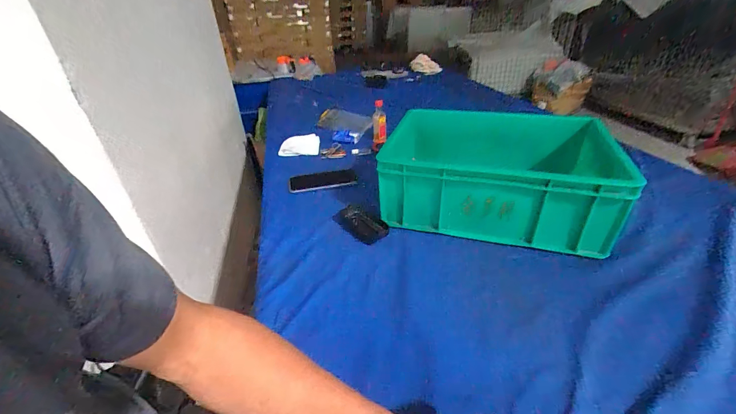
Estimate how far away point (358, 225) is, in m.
0.64
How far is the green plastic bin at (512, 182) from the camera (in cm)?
67.4
